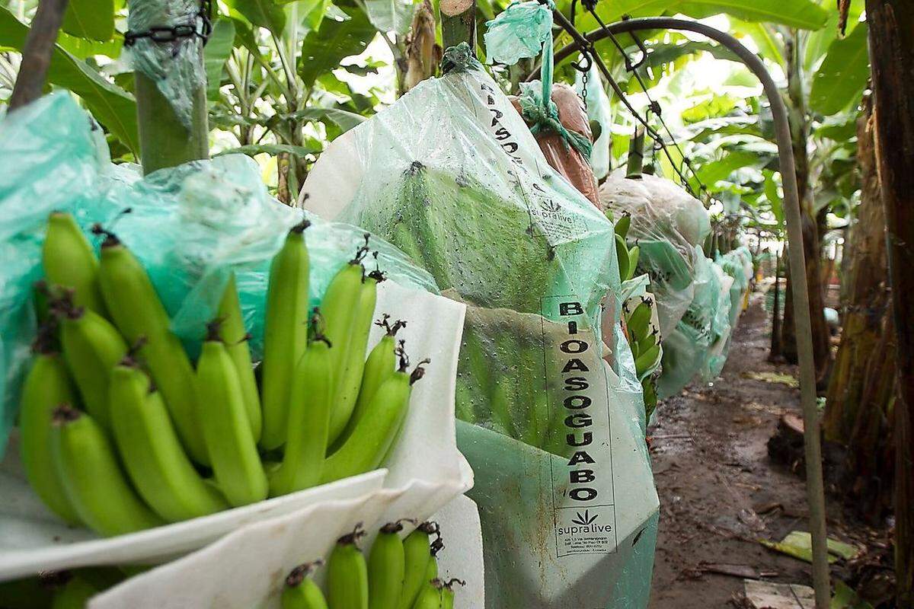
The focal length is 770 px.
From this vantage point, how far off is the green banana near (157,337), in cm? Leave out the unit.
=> 63
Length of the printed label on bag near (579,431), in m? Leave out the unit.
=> 0.32
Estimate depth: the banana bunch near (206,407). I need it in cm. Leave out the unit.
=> 62
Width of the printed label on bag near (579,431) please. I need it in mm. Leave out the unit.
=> 66
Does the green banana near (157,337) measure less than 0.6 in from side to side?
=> No
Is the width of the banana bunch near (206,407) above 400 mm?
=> No
